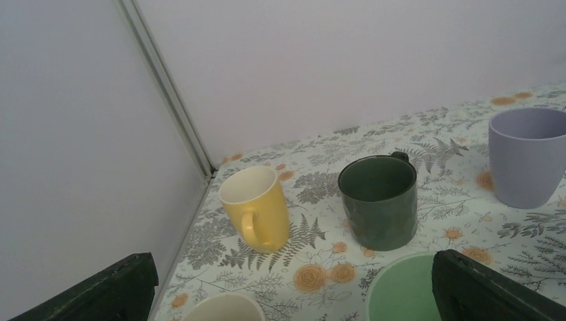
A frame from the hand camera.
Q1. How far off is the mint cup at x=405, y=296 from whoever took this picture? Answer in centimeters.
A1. 21.1 centimeters

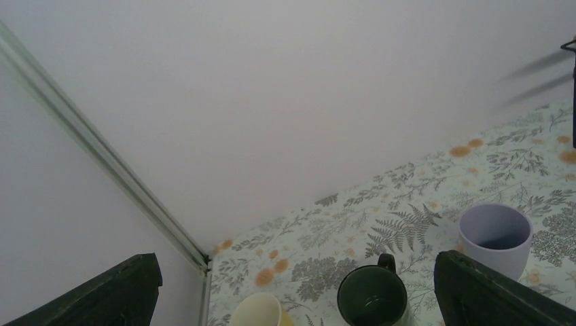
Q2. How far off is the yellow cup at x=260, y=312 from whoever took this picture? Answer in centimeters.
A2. 42.3 centimeters

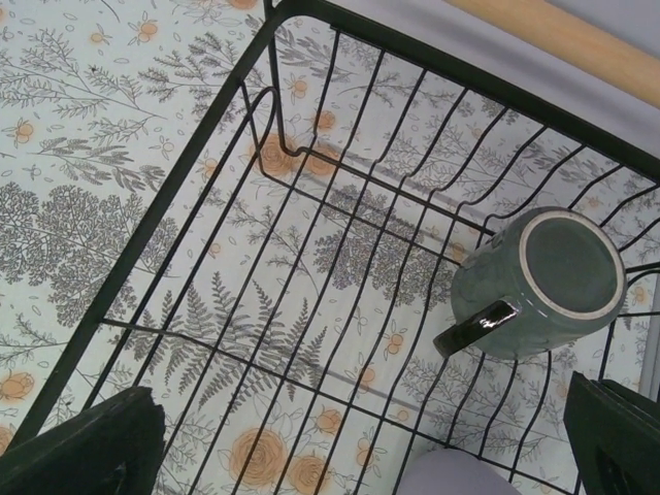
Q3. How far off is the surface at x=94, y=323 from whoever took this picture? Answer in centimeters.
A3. 19.3 centimeters

